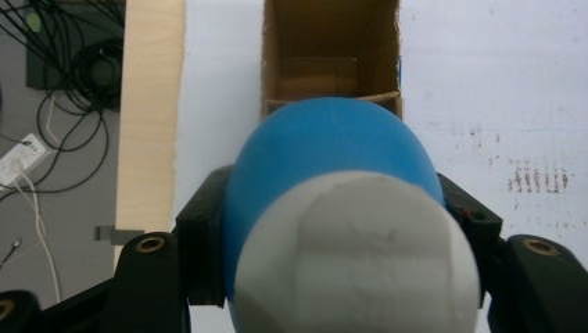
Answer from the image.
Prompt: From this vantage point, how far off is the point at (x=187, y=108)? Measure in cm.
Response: approx. 36.0 cm

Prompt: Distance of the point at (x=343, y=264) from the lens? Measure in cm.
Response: approx. 5.5 cm

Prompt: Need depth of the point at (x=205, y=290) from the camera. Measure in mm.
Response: approx. 76 mm

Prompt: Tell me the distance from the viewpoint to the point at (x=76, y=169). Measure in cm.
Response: approx. 101.9 cm

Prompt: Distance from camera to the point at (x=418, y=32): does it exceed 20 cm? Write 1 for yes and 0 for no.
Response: 1

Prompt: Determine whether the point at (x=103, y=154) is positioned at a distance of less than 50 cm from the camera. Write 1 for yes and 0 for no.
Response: 0

